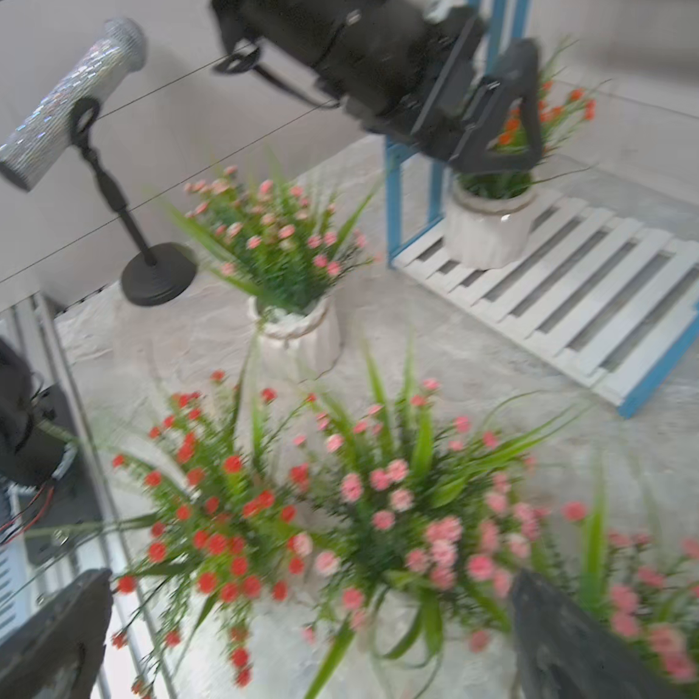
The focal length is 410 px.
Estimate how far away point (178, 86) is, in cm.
61.9
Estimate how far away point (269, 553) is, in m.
0.225
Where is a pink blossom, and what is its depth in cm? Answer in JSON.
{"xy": [381, 520], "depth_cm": 21.4}
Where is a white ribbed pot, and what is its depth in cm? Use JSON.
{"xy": [486, 226], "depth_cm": 43.8}
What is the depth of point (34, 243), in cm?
61.7
